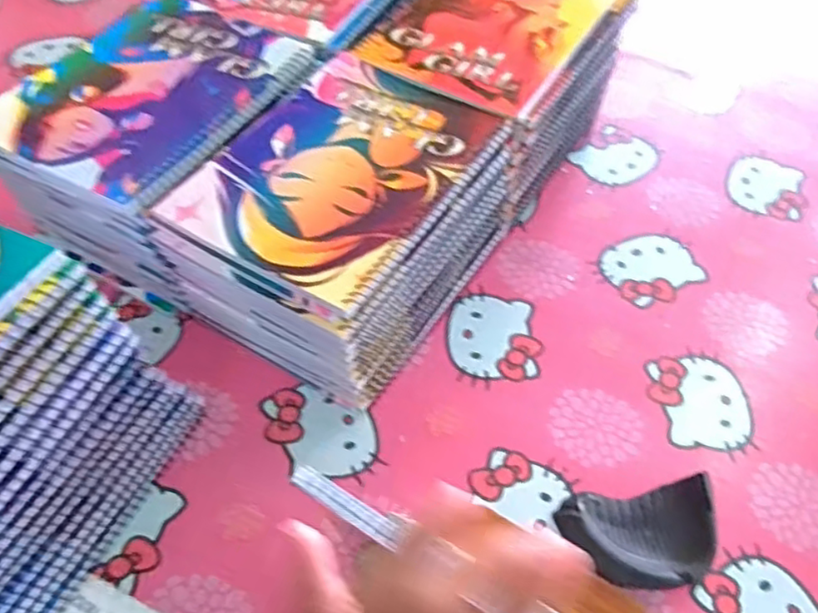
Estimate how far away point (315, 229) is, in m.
0.421
